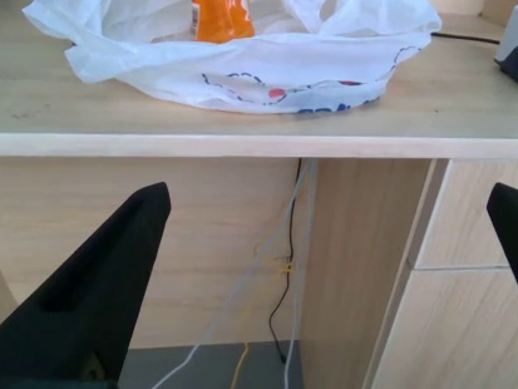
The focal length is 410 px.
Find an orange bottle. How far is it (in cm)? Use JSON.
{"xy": [220, 10], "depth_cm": 40.1}
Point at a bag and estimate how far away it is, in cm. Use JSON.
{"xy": [192, 74], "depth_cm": 31.7}
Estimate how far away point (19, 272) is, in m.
1.009
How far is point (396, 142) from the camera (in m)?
0.328
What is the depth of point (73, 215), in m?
0.902
